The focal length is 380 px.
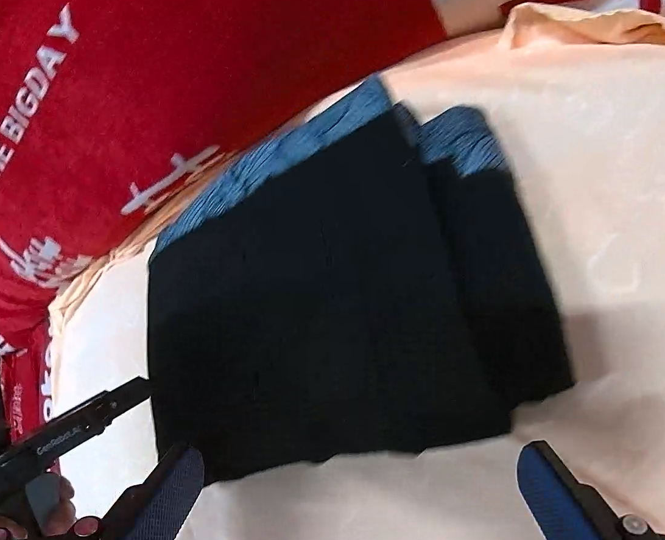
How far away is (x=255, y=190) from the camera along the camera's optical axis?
0.753ft

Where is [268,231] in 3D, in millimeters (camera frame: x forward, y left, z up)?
(217, 38, 23)

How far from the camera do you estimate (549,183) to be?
17.1 cm

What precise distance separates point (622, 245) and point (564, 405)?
0.275ft

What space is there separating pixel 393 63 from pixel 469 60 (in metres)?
0.054

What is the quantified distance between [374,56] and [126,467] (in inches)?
19.62

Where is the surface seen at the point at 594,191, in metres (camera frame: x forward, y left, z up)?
(0.155, -0.131, 0.047)

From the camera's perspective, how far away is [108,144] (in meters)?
0.289

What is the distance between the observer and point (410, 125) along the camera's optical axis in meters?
0.194

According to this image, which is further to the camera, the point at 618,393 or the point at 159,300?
the point at 159,300

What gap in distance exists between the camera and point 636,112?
0.146 metres

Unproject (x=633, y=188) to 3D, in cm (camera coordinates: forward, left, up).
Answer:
(14.2, -15.0, 5.0)

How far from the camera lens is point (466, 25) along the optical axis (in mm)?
196

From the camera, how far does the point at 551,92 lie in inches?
7.00

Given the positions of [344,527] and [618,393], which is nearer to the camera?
[618,393]

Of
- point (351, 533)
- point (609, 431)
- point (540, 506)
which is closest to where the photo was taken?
point (540, 506)

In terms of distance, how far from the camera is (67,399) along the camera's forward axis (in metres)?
0.523

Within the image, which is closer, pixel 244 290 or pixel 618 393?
pixel 618 393

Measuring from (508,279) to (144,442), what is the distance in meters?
0.400

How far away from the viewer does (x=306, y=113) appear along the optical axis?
0.280 m

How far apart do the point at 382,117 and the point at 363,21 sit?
0.264ft

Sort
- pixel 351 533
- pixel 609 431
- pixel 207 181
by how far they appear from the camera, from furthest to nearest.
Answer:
pixel 207 181
pixel 351 533
pixel 609 431

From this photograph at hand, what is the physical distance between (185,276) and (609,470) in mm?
280
